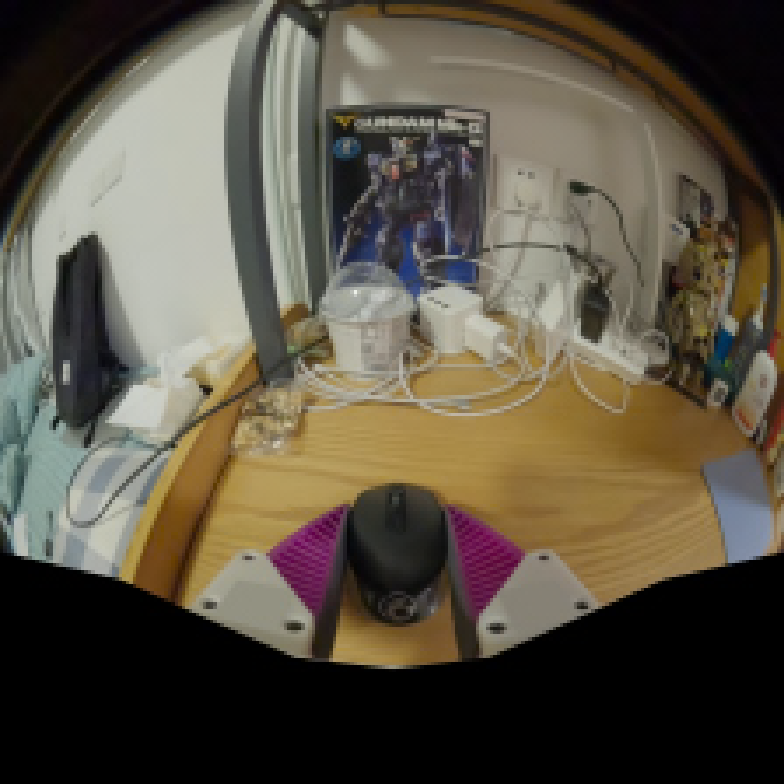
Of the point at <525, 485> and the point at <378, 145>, the point at <525, 485> is lower.
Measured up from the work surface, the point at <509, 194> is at 18.9 cm.
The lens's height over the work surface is 20.4 cm.
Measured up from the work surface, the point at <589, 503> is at 0.0 cm.
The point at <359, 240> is 12.4 cm above the work surface.
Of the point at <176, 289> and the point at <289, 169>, the point at <176, 289> is lower.
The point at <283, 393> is 2.4 cm above the work surface.
